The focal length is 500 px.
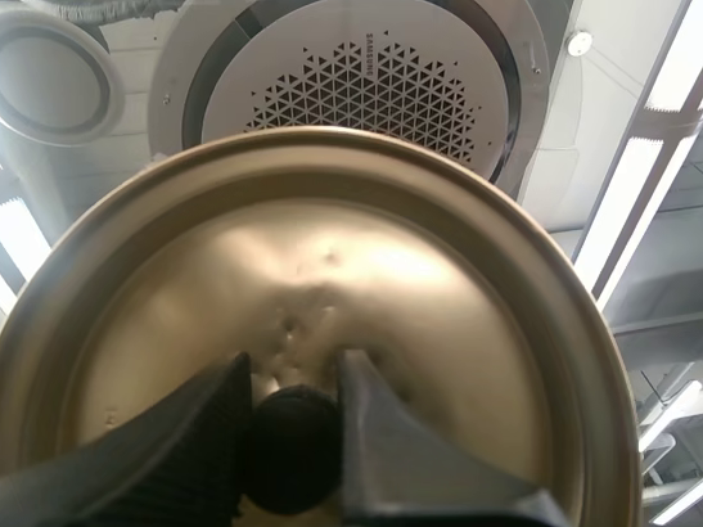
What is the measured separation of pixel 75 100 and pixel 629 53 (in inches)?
76.08

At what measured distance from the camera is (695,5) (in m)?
1.242

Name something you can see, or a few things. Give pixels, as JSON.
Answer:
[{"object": "dark knob", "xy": [293, 454]}, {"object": "lid", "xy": [314, 261]}]

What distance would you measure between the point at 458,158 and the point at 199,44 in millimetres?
752

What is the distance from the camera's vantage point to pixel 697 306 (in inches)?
100.08

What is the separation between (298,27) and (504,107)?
0.603m

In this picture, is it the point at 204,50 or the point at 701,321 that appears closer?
the point at 204,50

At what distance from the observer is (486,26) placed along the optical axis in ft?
3.940

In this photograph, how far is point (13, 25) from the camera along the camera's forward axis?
110.0 cm

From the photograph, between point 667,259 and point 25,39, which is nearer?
point 25,39

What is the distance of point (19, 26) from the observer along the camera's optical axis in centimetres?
110.4

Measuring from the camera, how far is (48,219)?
1532 mm

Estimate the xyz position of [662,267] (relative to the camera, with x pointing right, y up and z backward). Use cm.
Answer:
(146.6, -2.0, -235.2)

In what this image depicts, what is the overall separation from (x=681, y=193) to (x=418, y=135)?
1963 millimetres

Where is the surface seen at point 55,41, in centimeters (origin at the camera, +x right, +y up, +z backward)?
(-69.6, 52.3, -114.1)

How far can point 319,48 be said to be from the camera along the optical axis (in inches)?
44.84

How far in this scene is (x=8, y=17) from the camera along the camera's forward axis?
1.090 m

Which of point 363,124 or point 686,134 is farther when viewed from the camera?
point 686,134
